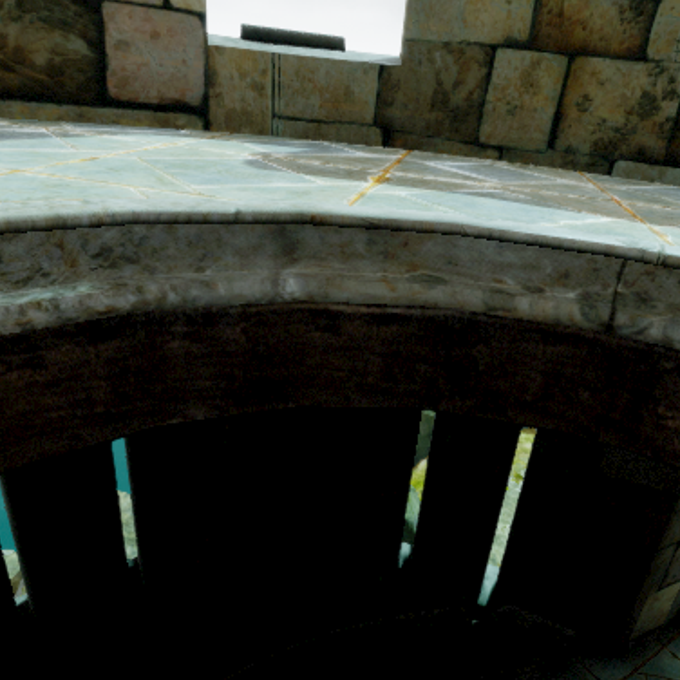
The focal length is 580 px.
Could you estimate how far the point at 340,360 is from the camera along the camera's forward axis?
1968mm

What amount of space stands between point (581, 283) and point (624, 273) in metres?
0.13

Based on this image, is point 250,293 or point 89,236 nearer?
point 89,236

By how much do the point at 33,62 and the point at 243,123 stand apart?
1284 millimetres

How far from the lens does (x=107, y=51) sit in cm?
386

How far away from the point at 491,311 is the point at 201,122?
3.13 m

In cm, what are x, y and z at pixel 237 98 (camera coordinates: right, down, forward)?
(-69, -167, 421)

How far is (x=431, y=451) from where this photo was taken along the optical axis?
17.7 ft

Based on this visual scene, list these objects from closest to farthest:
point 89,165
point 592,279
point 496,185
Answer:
point 592,279 < point 89,165 < point 496,185

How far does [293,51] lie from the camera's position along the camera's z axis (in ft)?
14.0

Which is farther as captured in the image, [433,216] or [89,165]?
[89,165]

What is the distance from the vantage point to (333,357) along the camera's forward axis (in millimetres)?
1960

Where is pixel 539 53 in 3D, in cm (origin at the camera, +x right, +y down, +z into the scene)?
(137, -194, 398)

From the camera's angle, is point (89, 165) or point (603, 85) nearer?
point (89, 165)

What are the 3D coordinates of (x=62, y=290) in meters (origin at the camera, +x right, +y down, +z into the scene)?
(-0.70, -0.12, 1.54)

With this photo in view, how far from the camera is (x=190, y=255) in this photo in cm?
173

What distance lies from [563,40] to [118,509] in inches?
202

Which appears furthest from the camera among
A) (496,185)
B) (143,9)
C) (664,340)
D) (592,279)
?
(143,9)

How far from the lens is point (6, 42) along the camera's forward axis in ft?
12.0

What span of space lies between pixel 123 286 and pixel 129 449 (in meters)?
3.85

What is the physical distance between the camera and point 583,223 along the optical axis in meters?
2.36

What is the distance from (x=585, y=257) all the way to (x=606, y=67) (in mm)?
2772

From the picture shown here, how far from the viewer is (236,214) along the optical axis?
1740 millimetres
